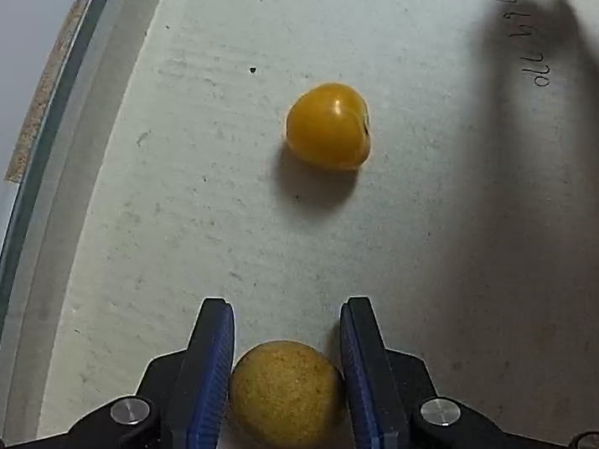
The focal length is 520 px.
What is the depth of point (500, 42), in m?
0.149
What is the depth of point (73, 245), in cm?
13.4
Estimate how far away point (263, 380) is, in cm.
10.5
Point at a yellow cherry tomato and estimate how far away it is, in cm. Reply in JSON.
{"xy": [326, 124], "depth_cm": 12.2}
